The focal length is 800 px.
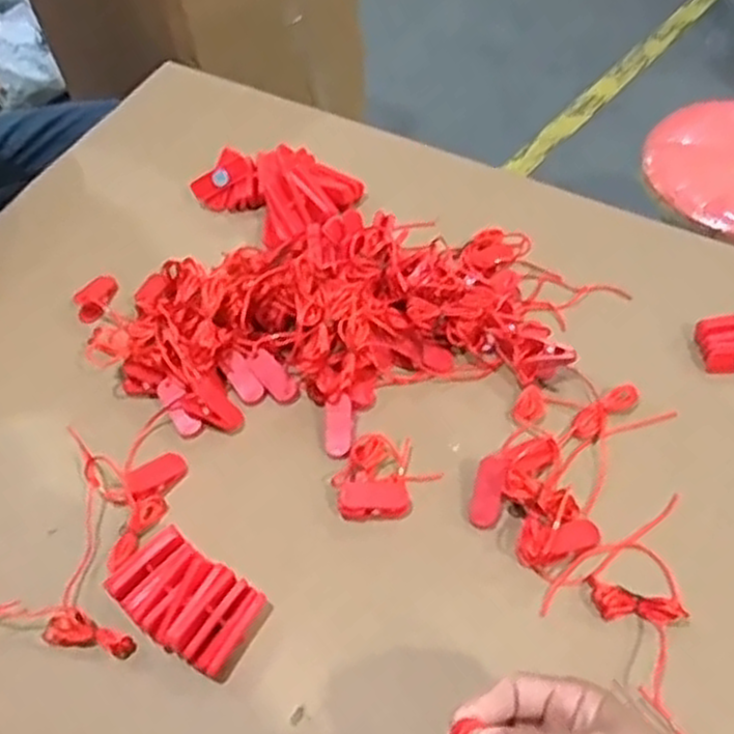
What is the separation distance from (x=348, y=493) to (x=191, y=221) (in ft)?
1.12

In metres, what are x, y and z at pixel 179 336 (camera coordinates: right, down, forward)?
(-0.148, -0.024, 0.636)

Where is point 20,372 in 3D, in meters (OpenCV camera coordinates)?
(-0.287, 0.005, 0.667)

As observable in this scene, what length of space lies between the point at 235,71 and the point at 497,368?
0.63 metres

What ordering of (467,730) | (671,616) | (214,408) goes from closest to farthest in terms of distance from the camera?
(467,730)
(671,616)
(214,408)

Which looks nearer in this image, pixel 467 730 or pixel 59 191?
pixel 467 730

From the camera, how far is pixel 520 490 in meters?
0.55

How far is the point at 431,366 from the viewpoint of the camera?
65.1 centimetres

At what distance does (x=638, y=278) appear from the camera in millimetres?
686

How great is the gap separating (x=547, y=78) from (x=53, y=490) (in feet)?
4.52

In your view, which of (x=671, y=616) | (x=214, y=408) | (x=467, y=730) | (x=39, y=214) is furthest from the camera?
(x=39, y=214)

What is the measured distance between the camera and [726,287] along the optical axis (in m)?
0.66

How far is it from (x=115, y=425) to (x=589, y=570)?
1.245 feet

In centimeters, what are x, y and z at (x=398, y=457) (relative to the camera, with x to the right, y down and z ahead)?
(2.4, 6.8, 60.3)

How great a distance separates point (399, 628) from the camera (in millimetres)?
534

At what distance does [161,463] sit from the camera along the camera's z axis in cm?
60.6

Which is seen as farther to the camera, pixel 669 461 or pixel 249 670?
pixel 669 461

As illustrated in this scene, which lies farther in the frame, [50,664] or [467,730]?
[50,664]

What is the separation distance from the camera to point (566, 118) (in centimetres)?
151.6

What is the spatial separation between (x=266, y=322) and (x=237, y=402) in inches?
2.70

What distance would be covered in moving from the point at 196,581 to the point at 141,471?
10.4cm

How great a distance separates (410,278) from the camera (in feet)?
2.25

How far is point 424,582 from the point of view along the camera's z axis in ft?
1.81
